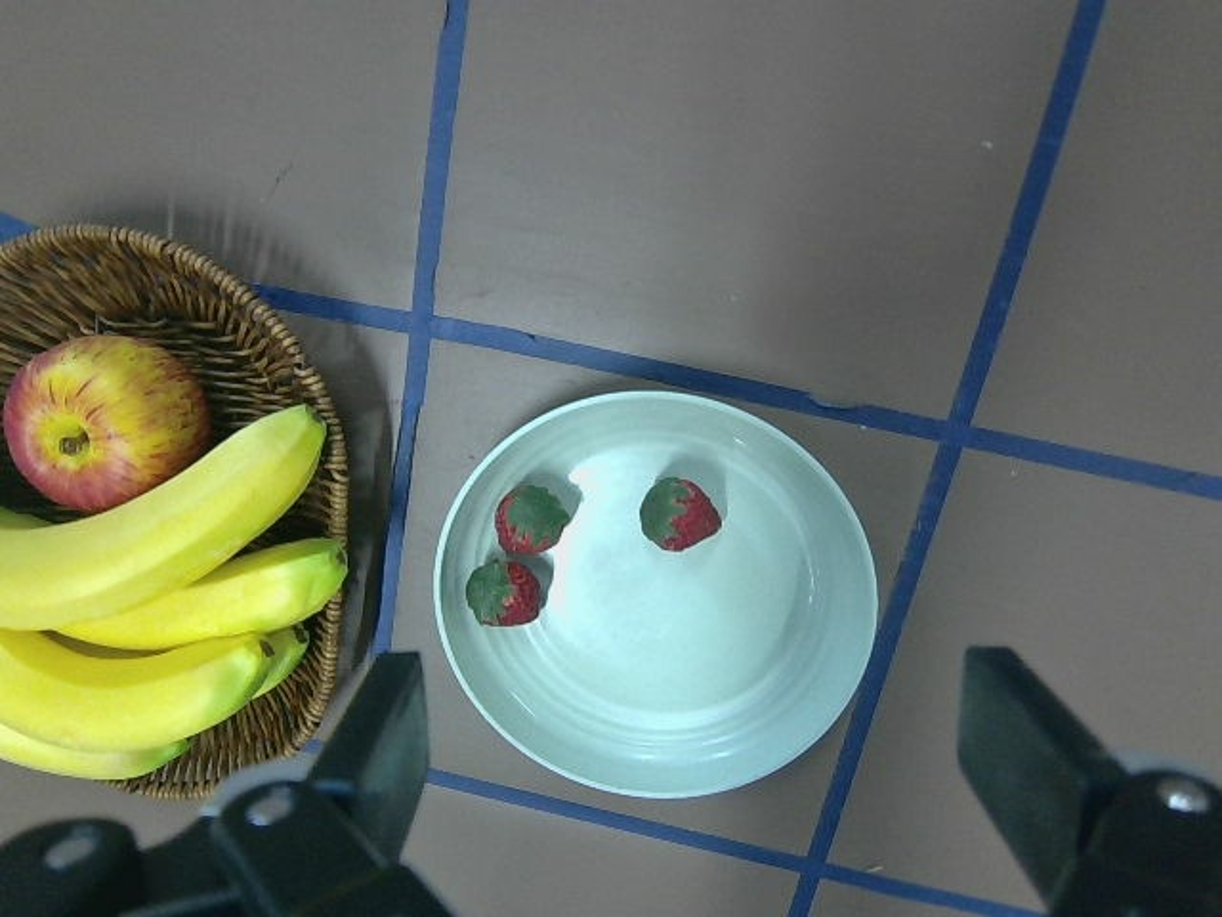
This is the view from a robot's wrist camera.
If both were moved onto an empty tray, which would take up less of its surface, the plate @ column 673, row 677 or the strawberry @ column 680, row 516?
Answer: the strawberry
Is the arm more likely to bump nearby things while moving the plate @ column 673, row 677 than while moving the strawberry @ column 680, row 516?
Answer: yes
